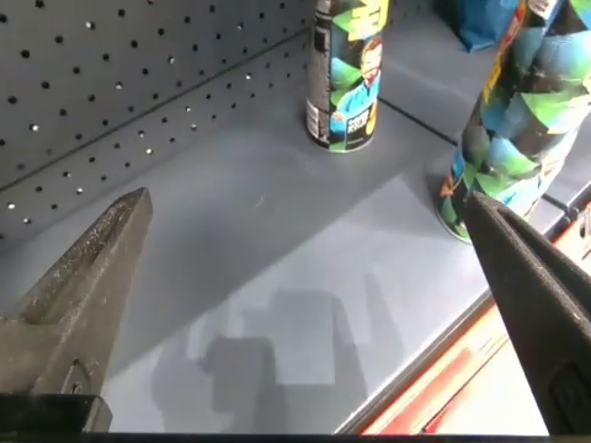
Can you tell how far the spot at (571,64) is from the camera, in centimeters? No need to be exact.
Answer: Around 20 cm
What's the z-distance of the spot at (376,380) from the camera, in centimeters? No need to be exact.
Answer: Around 26 cm
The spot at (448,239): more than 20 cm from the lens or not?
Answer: Yes
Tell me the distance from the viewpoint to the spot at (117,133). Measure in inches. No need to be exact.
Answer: Around 14 in
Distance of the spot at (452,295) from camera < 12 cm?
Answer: No
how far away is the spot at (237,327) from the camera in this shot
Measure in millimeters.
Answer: Around 287 mm
